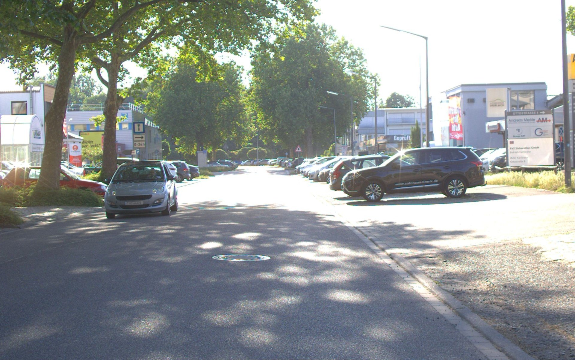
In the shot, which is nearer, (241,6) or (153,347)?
(153,347)

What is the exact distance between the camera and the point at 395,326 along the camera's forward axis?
31.4 feet

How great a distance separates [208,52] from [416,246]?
119 feet

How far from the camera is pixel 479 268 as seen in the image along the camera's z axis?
44.6 ft

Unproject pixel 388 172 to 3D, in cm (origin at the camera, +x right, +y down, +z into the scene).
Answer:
(334, -14, 3314)

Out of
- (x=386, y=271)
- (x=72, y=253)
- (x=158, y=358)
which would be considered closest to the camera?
(x=158, y=358)

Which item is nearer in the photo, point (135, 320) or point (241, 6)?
point (135, 320)

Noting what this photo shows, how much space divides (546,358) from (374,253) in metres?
8.28

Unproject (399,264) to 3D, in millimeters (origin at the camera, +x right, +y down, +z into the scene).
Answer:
(1624, 1250, 14681)

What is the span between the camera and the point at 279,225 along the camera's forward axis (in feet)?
73.2

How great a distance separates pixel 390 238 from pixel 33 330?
34.1 ft

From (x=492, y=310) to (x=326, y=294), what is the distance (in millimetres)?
2063

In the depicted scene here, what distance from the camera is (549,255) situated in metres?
14.5

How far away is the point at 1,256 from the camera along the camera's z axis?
16.6m

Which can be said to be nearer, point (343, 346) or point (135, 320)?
point (343, 346)

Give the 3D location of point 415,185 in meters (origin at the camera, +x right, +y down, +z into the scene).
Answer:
(4.22, 0.29, 33.24)

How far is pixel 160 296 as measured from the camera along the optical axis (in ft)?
37.2

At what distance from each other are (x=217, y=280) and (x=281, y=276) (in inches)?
36.7

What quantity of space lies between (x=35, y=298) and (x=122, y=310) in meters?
1.53

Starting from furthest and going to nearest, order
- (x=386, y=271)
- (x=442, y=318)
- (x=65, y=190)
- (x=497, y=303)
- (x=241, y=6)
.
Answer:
1. (x=241, y=6)
2. (x=65, y=190)
3. (x=386, y=271)
4. (x=497, y=303)
5. (x=442, y=318)

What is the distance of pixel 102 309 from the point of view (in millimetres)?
10386

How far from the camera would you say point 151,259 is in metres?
15.1

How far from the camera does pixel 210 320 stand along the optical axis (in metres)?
9.85
